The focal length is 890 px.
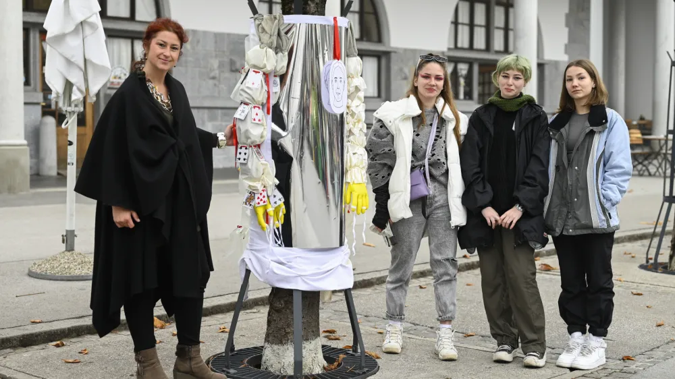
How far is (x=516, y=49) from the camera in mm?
19875

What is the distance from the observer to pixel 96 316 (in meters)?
4.57

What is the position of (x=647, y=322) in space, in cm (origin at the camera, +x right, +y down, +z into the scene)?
(231, 99, 664)

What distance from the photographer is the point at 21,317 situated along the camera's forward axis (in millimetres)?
6098

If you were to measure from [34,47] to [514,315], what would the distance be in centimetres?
1262

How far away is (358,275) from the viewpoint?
812 centimetres

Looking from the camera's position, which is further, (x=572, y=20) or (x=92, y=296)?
(x=572, y=20)

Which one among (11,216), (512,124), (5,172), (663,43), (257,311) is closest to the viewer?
(512,124)

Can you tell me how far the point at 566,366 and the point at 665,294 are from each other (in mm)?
2859

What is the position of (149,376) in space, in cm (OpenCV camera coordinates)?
(-96, 96, 455)

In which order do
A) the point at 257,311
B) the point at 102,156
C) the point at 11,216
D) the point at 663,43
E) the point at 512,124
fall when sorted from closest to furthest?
the point at 102,156 → the point at 512,124 → the point at 257,311 → the point at 11,216 → the point at 663,43

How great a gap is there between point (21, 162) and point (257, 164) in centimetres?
977

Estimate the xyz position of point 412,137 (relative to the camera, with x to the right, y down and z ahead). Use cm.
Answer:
(47, -33, 560)

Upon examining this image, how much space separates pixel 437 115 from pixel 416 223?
2.29 feet

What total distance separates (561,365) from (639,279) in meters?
3.48

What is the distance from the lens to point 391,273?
5770 millimetres

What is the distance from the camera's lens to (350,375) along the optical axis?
4.85 metres

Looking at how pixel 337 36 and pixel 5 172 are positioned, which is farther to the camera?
pixel 5 172

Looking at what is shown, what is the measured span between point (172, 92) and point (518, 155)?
213 cm

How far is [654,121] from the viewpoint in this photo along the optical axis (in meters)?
23.7

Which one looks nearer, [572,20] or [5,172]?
[5,172]

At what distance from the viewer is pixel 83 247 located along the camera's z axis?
899 centimetres

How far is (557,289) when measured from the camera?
26.1 ft
